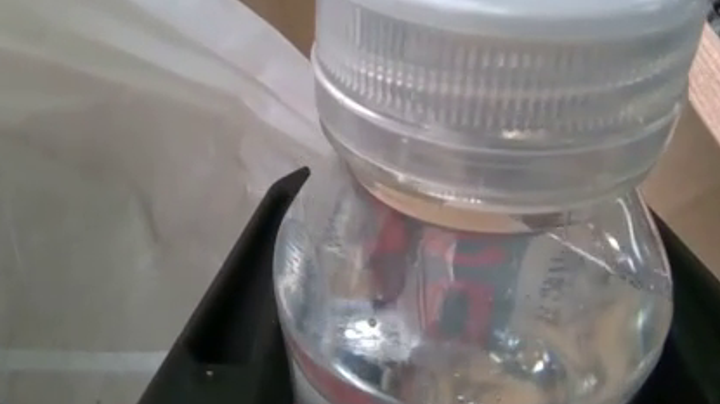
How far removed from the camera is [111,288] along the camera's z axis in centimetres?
25.1

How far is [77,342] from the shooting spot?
0.227 m

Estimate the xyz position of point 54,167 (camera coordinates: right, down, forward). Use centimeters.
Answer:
(-13.8, -1.6, 26.6)

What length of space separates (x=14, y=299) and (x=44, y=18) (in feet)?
0.369

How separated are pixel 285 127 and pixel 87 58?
0.089m

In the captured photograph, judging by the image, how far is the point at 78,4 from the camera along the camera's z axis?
231 mm

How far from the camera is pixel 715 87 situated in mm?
243

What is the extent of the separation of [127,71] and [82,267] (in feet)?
0.286

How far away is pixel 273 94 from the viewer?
27.1 centimetres

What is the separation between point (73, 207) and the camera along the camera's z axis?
0.264 metres

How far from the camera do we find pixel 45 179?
0.865 feet

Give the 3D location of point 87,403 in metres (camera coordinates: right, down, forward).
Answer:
(-0.100, 0.074, 0.212)

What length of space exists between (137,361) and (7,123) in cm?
12.2

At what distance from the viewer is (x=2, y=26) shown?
0.235 metres

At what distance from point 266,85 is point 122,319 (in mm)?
121

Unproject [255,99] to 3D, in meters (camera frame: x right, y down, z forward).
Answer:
(-0.048, -0.048, 0.270)

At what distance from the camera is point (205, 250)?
0.919 feet
